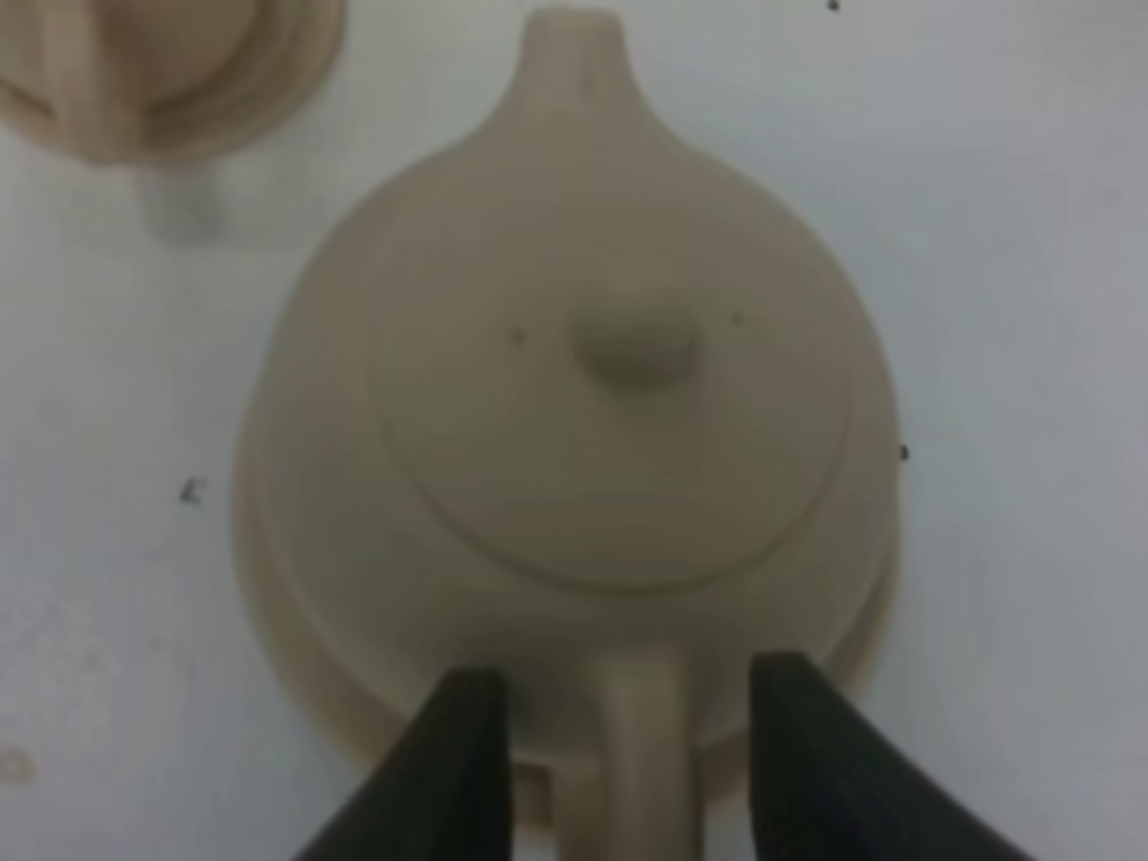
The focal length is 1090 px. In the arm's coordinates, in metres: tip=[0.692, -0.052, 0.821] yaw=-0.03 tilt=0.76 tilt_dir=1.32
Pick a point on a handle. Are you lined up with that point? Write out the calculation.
Handle: pixel (639, 779)
Going straight down, the gripper lands at: (601, 704)
Error right in the picture ≈ 0.003 m
Error up in the picture ≈ -0.008 m
Picture right, in the arm's axes = (cos(yaw), sin(yaw)) = (cos(-0.03), sin(-0.03)) = (1.000, -0.030)
Picture up, in the arm's axes = (-sin(yaw), cos(yaw)) = (0.030, 1.000)
Move = error right × picture right + error up × picture up = 0.003 × (1.000, -0.030) + (-0.008) × (0.030, 1.000) = (0.003, -0.008) m
New position = tip + move = (0.692, -0.052) + (0.003, -0.008) = (0.695, -0.060) m
Length of the move = √(0.003² + (-0.008)²) = 0.009 m
Lined up (within 0.02 m)? 0.009 < 0.02, so yes
